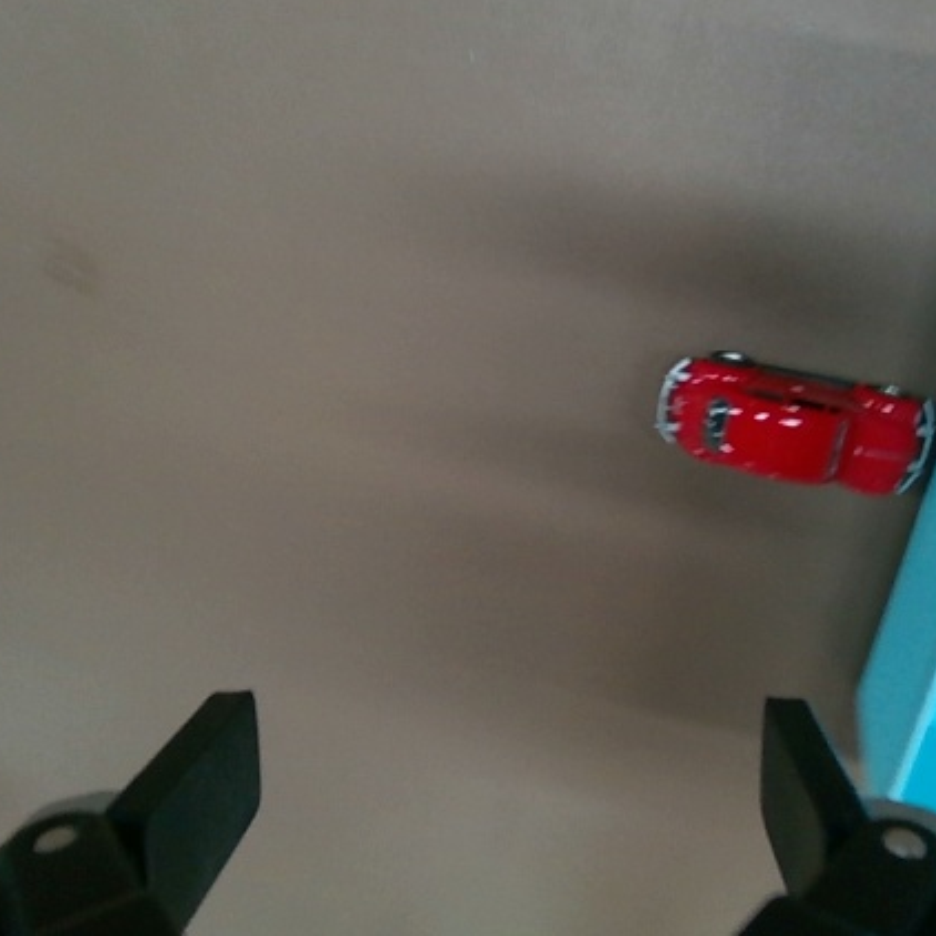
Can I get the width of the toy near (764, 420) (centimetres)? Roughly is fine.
I'd put it at 5 cm.

